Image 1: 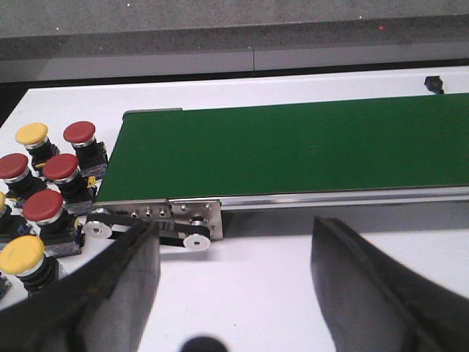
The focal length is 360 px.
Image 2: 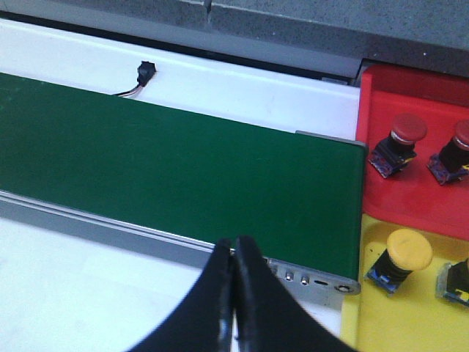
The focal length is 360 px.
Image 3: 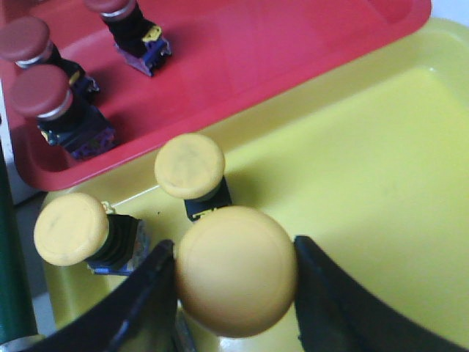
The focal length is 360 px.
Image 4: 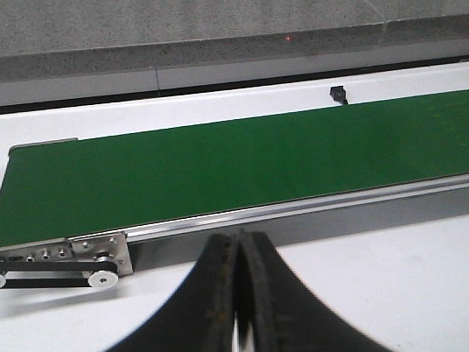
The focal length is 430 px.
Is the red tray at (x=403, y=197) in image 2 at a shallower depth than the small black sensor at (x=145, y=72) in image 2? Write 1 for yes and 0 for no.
1
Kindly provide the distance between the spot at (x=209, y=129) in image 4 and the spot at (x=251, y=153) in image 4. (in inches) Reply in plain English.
The vector from the spot at (x=209, y=129) in image 4 to the spot at (x=251, y=153) in image 4 has a length of 2.7 inches.
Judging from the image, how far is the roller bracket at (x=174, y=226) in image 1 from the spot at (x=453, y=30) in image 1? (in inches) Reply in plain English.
The Euclidean distance from the roller bracket at (x=174, y=226) in image 1 to the spot at (x=453, y=30) in image 1 measures 20.9 inches.
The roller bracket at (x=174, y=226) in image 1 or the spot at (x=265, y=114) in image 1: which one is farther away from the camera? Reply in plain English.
Between the roller bracket at (x=174, y=226) in image 1 and the spot at (x=265, y=114) in image 1, the object deeper in the scene is the spot at (x=265, y=114) in image 1.
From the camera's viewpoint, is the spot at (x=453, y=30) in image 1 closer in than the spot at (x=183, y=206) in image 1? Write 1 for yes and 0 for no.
0
